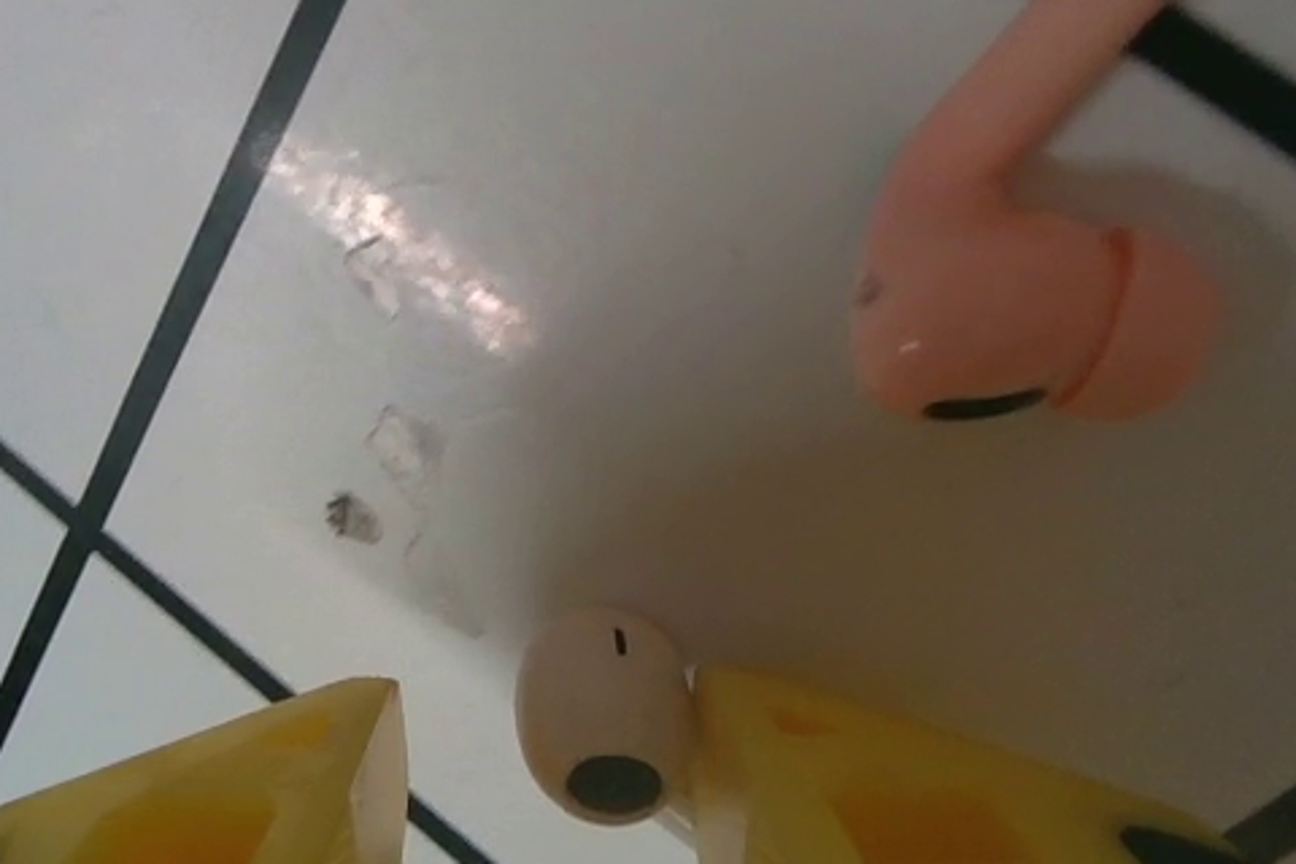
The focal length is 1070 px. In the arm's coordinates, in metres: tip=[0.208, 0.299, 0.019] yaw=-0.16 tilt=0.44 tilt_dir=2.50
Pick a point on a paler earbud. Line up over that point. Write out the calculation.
Paler earbud: at (603, 708)
Spot straight below the gripper: (580, 673)
Offset right in the image ~ 0.007 m
Offset up in the image ~ 0.006 m, after correcting for the viewing angle (in raw pixels, the point is below the landing spot)
Image right, in the arm's axes = (cos(yaw), sin(yaw)) = (cos(-0.16), sin(-0.16)) = (0.987, -0.159)
Image up, in the arm's axes = (-sin(yaw), cos(yaw)) = (0.159, 0.987)
Move = offset right * image right + offset up * image up = 0.007 * (0.987, -0.159) + 0.006 * (0.159, 0.987) = (0.008, 0.005) m
New position = tip + move = (0.208, 0.299) + (0.008, 0.005) = (0.216, 0.304) m
Length of the move = sqrt(0.008**2 + 0.005**2) = 0.009 m
Lined up already (within 0.02 m)? 0.009 < 0.02, so yes
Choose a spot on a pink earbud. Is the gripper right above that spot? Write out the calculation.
Pink earbud: at (994, 311)
Spot straight below the gripper: (580, 673)
Offset right in the image ~ 0.033 m
Offset up in the image ~ 0.042 m
Image right, in the arm's axes = (cos(yaw), sin(yaw)) = (cos(-0.16), sin(-0.16)) = (0.987, -0.159)
Image up, in the arm's axes = (-sin(yaw), cos(yaw)) = (0.159, 0.987)
Move = offset right * image right + offset up * image up = 0.033 * (0.987, -0.159) + 0.042 * (0.159, 0.987) = (0.039, 0.036) m
New position = tip + move = (0.208, 0.299) + (0.039, 0.036) = (0.247, 0.335) m
Length of the move = sqrt(0.039**2 + 0.036**2) = 0.053 m
Lined up (within 0.02 m)? 0.053 >= 0.02, so no
